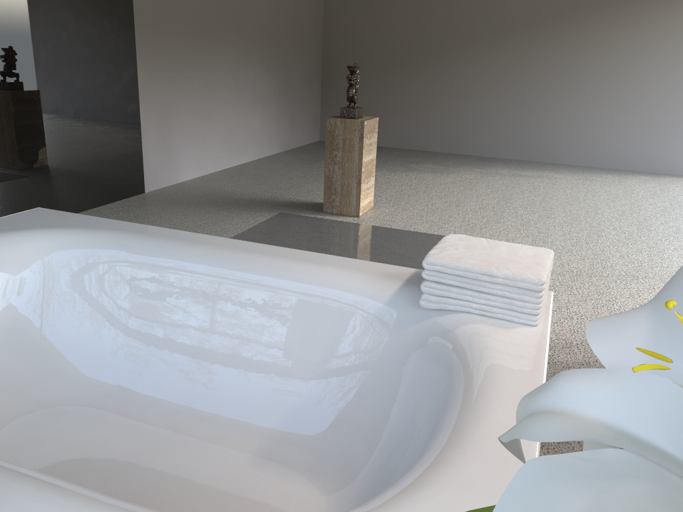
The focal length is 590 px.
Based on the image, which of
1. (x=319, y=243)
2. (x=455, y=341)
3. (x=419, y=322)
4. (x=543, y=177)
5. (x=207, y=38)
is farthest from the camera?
(x=543, y=177)

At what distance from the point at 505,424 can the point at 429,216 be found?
344cm

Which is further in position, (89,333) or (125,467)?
(89,333)

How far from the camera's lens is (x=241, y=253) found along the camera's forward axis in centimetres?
193

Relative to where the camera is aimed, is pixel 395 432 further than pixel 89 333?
No

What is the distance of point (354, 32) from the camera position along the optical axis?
24.5 feet

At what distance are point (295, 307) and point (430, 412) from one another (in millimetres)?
566

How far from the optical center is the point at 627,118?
6.66 meters

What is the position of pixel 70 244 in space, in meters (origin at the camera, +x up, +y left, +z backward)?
(0.02, 0.94, -2.05)

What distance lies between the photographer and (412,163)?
21.7 ft

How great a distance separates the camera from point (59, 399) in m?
1.91

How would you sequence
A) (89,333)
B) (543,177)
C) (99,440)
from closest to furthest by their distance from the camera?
(99,440) < (89,333) < (543,177)

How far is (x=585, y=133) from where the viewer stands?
270 inches

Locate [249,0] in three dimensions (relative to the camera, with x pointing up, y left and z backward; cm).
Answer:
(246, 91, -581)

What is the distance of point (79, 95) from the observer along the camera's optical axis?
3976mm

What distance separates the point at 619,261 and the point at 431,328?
251cm

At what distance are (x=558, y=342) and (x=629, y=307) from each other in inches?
25.9

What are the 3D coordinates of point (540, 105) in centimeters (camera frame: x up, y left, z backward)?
(170, -234, -694)

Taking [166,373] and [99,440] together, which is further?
[166,373]

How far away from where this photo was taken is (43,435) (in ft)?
5.73

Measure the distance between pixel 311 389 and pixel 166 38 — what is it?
3.88 m

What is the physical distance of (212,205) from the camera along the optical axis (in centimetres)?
450

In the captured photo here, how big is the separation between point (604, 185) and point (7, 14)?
5.22 m
